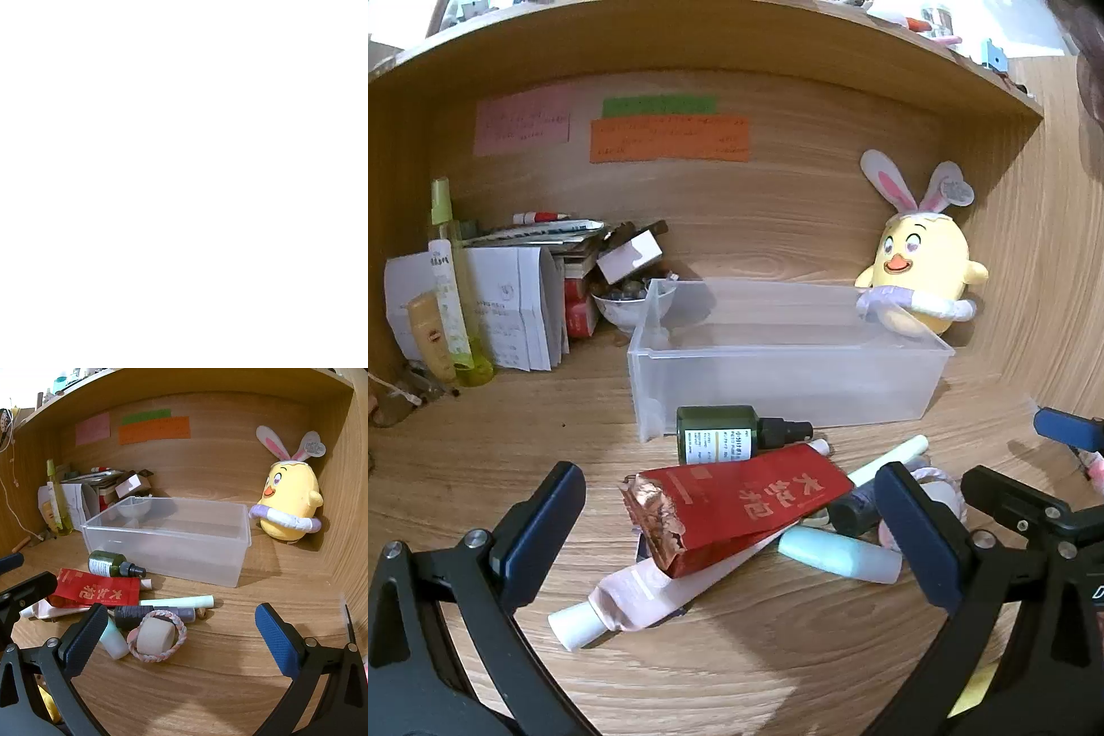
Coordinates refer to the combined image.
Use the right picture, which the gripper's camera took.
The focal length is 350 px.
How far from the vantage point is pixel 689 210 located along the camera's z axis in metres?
0.428

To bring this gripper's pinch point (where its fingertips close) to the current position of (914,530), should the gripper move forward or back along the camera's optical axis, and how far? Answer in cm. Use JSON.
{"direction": "back", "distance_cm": 5.3}

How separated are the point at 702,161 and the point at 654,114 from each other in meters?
0.092

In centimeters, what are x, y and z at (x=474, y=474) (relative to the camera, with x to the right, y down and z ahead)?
(-20.0, 8.2, 20.2)

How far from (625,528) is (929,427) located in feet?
0.880

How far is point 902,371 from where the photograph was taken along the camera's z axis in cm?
25.6

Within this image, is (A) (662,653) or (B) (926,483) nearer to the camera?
(A) (662,653)

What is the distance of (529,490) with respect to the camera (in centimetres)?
20.1

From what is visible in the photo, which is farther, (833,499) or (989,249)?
(989,249)

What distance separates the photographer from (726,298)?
0.368m

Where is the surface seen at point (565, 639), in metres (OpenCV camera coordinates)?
(-0.079, 0.127, 0.110)

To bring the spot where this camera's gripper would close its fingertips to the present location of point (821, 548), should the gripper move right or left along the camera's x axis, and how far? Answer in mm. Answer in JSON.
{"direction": "right", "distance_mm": 50}

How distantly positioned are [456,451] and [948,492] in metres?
0.365

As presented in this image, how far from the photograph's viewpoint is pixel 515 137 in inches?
12.48

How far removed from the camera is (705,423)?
0.722ft

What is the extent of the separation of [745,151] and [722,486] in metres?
0.414

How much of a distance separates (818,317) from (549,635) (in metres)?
0.388

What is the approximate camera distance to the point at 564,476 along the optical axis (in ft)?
0.294

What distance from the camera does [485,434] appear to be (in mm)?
240

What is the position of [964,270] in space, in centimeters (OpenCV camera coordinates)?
(29.0, -12.3, 35.9)

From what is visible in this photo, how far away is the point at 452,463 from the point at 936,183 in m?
0.662

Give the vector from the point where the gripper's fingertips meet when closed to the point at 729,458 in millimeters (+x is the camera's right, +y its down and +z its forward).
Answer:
(-2, 25, 90)

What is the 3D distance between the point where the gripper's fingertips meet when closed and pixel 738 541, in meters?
0.059

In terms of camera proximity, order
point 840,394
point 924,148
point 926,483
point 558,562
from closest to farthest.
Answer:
1. point 558,562
2. point 926,483
3. point 840,394
4. point 924,148

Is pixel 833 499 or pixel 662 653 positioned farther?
pixel 833 499

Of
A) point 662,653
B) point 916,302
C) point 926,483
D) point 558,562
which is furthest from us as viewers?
point 916,302

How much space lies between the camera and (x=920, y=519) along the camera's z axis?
0.076 meters
